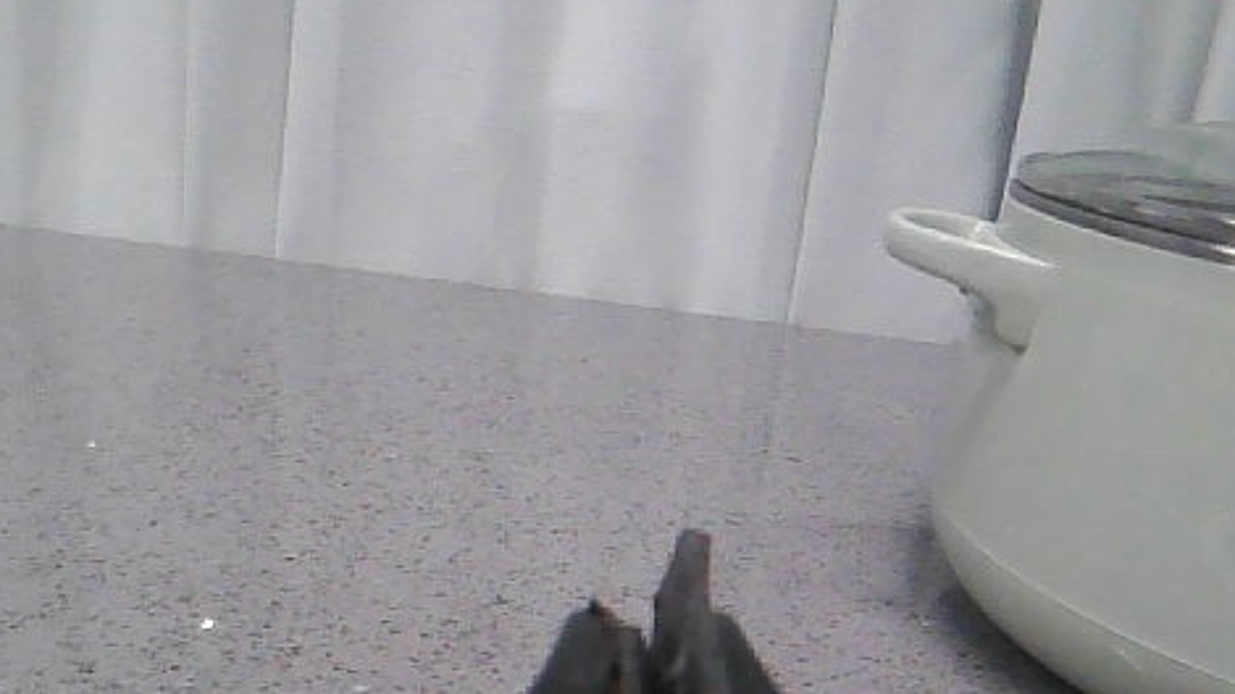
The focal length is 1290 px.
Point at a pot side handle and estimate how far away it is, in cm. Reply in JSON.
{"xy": [963, 251], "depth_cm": 35.0}
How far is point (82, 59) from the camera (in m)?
0.74
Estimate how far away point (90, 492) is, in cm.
42.2
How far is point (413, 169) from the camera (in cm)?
76.6
